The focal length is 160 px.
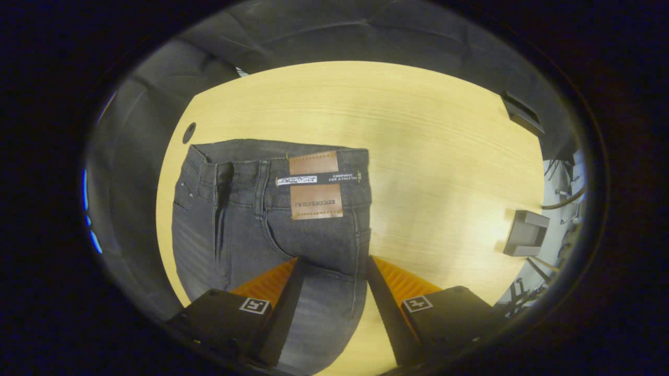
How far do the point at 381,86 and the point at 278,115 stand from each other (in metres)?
0.140

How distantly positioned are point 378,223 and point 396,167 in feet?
0.205

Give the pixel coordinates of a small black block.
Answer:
[525, 235]

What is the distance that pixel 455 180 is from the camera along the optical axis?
0.415 ft

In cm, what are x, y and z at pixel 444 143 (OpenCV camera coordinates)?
(12.0, -7.1, 12.8)

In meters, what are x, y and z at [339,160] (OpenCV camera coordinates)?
(0.005, -0.042, 0.143)

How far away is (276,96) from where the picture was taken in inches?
6.41

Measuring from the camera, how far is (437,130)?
0.129 m

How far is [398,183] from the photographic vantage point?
138 mm

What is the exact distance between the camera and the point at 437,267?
0.128 metres

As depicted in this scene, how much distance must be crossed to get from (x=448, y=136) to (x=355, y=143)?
112mm

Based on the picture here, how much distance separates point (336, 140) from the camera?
5.77 inches

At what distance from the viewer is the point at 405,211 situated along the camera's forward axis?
136mm

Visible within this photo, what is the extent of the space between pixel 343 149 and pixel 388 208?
76mm

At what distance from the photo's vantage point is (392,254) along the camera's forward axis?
5.45 inches
